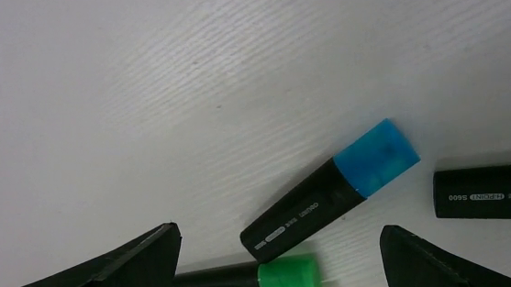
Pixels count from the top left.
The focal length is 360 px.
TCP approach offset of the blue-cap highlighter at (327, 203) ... 3cm.
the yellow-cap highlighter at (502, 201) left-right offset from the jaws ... Right by 10cm.
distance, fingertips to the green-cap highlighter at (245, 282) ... 7cm.
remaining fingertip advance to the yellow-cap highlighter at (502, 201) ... 2cm.
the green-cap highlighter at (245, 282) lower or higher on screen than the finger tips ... Lower.
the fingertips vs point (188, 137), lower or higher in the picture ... Lower.
